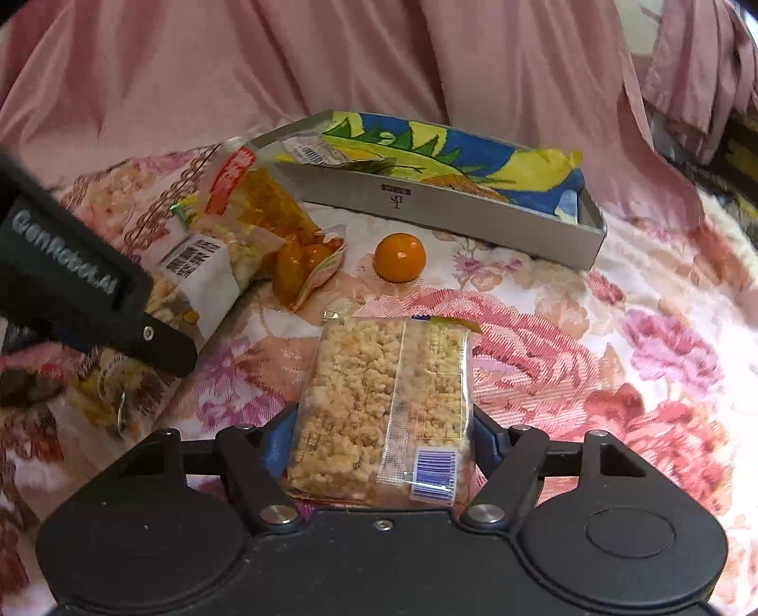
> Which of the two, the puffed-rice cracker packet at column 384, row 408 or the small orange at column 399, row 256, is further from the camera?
It would be the small orange.
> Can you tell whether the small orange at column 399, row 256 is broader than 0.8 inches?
Yes
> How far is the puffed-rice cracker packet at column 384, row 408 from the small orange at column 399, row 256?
125 millimetres or so.
